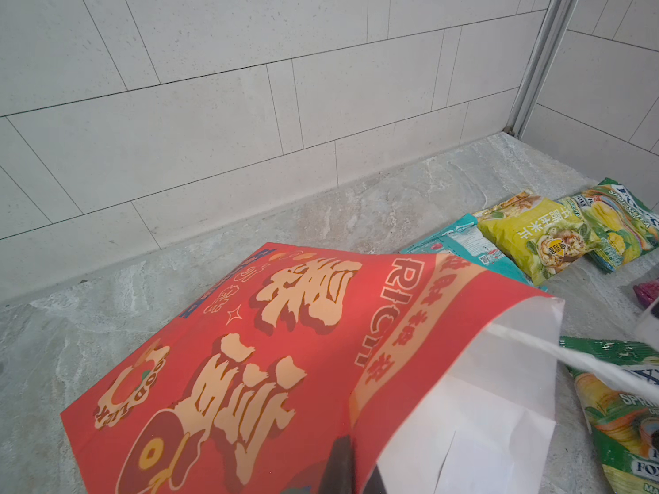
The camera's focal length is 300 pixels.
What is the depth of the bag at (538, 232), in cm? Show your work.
Real span ≈ 13.5 cm
Opposite edges: (514, 197), (563, 269)
Span in the image = √((563 − 514)² + (269 − 197)²) = 87 px
Distance = focal length × real span ÷ span in the image = 300 × 13.5 ÷ 87 = 46.6 cm
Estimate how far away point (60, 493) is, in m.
0.265
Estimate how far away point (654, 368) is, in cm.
31.1
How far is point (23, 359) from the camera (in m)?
0.348
